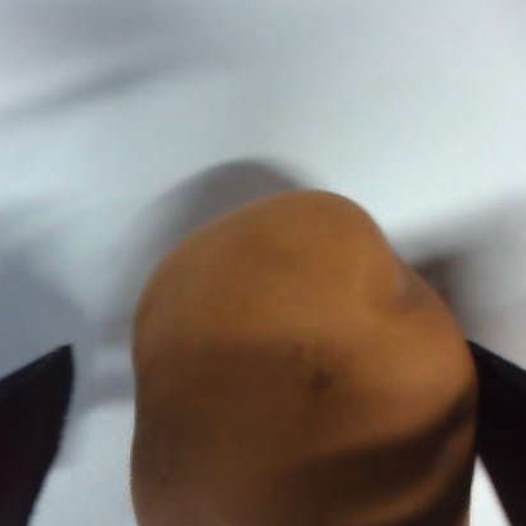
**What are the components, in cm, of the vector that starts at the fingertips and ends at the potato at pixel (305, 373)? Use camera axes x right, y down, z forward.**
(0.6, -0.7, -4.1)

